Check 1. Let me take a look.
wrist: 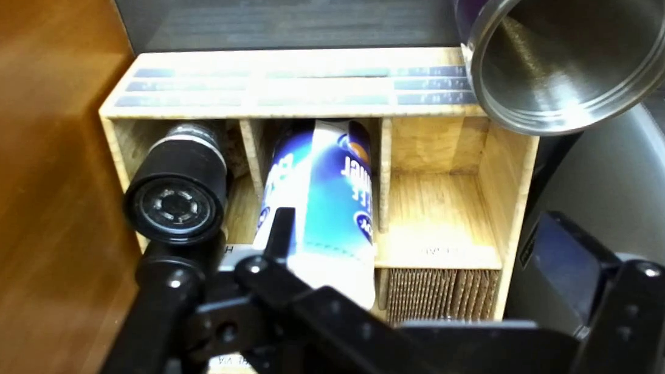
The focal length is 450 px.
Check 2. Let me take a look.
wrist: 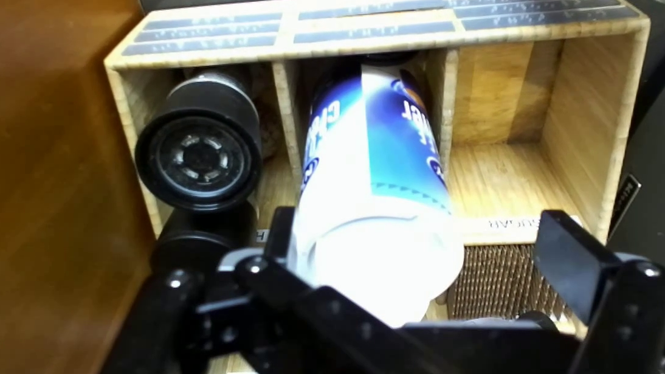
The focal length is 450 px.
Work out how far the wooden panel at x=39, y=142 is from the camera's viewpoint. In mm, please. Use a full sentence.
Seen from the camera, the wooden panel at x=39, y=142 lies at a depth of 212 mm.
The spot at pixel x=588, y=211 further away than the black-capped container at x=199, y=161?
yes
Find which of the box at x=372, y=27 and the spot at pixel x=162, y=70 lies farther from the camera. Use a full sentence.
As for the box at x=372, y=27 and the spot at pixel x=162, y=70, the farther away is the spot at pixel x=162, y=70.
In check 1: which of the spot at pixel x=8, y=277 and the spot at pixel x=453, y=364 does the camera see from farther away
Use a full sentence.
Given the spot at pixel x=8, y=277 and the spot at pixel x=453, y=364, the farther one from the lens is the spot at pixel x=8, y=277.
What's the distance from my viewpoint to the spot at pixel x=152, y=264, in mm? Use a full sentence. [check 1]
Seen from the camera, the spot at pixel x=152, y=264 lies at a depth of 306 mm.
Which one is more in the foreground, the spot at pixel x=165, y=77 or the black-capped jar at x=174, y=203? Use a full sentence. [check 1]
Comparing the spot at pixel x=165, y=77 and the black-capped jar at x=174, y=203, the smaller distance from the camera belongs to the black-capped jar at x=174, y=203.
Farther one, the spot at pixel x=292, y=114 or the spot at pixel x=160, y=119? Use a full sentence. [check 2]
Of the two, the spot at pixel x=292, y=114 and the spot at pixel x=160, y=119, the farther is the spot at pixel x=292, y=114.
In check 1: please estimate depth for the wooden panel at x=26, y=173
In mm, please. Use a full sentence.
Looking through the camera, the wooden panel at x=26, y=173 is about 249 mm away.
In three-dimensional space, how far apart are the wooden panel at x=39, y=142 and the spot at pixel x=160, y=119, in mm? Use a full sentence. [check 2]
The straight-line distance between the wooden panel at x=39, y=142 and the spot at pixel x=160, y=119 is 63 mm.
